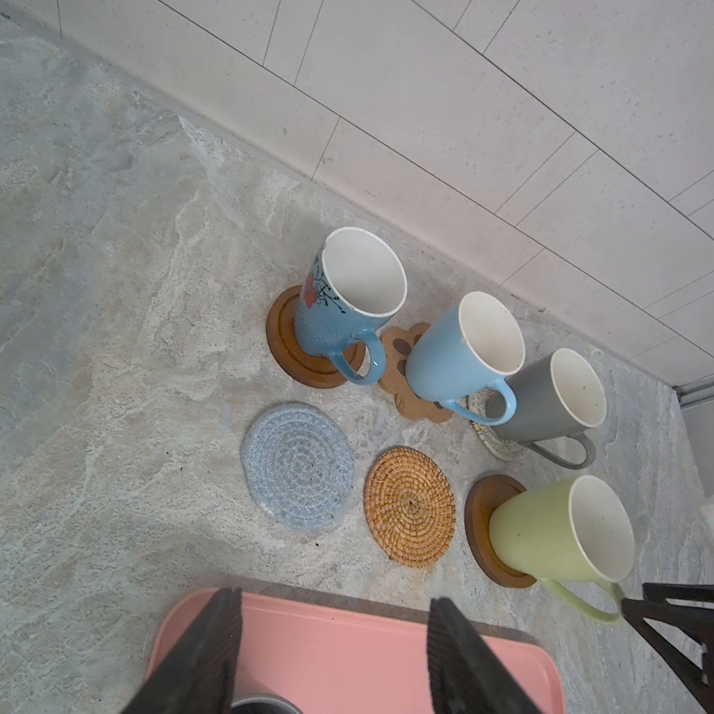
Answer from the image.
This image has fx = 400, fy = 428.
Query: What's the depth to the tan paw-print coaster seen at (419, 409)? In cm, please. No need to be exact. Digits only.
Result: 45
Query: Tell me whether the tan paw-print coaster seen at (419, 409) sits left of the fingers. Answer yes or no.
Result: No.
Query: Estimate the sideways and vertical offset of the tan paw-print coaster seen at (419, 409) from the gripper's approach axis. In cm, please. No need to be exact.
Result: 10 right, then 14 down
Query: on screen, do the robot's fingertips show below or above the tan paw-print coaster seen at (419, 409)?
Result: Below.
